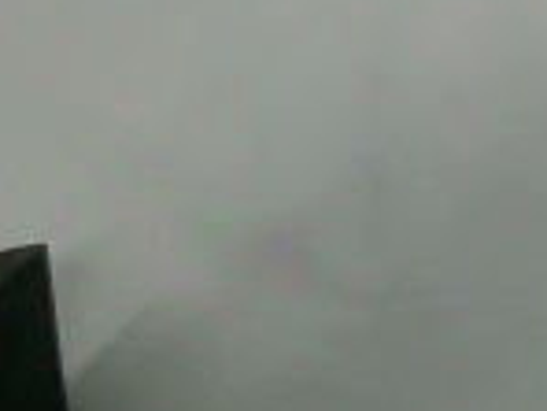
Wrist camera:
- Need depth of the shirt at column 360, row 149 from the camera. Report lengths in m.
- Approx. 0.114m
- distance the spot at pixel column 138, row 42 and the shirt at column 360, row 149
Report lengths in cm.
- Approx. 3.9cm
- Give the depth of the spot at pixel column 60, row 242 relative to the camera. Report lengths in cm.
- Approx. 11.2cm
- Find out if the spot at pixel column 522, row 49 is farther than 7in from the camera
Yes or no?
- No
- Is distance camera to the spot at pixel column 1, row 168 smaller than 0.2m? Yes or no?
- Yes
